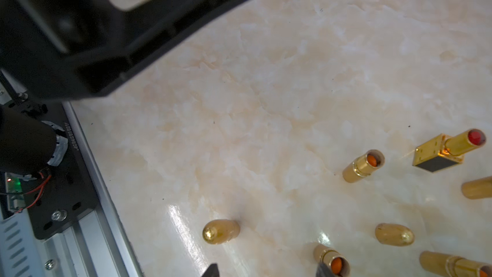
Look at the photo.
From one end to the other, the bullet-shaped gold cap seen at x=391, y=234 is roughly 3.6 cm.
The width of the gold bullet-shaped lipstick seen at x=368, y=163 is 1.9 cm.
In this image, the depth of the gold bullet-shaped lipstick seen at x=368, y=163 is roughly 16.6 cm.
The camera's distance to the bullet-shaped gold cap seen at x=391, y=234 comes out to 18.0 cm.
